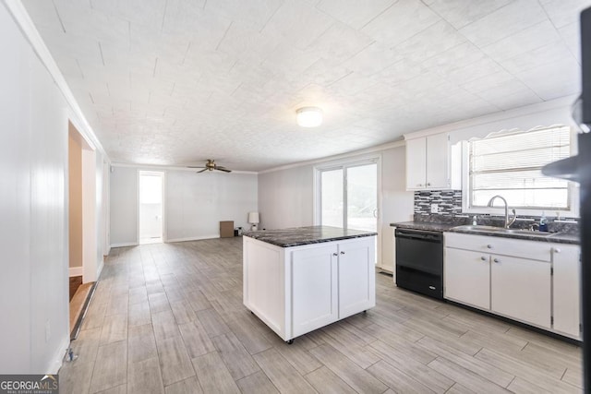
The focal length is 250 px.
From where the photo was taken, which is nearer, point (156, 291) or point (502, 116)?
point (502, 116)

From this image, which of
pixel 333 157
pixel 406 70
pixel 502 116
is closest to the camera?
pixel 406 70

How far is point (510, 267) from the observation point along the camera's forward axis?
100 inches

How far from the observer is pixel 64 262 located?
7.15 feet

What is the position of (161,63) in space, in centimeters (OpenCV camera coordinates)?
(-99, -99, 184)

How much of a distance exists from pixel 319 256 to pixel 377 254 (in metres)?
2.60

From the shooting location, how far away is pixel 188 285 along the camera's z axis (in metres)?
3.69

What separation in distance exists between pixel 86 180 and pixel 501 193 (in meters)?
5.79

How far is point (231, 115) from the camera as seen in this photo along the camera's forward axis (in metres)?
2.95

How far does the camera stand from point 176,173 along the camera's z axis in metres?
7.37

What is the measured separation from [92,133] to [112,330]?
2.80m

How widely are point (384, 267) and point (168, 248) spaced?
515cm

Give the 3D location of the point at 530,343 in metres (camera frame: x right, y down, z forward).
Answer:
(2.11, 1.32, 2.24)

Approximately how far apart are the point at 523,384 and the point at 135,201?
25.9 feet

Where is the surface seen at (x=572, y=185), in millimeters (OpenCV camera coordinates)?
(2912, -117, 2623)

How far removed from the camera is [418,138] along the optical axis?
11.8ft

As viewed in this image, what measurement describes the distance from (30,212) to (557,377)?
147 inches

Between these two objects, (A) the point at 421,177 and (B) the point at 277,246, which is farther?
(A) the point at 421,177

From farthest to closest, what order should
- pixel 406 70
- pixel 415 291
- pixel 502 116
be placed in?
pixel 415 291 > pixel 502 116 > pixel 406 70

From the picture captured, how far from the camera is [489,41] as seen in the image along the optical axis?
162cm

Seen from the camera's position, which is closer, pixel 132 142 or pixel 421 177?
pixel 421 177

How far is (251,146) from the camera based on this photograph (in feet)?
14.9

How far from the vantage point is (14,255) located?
1.29 m
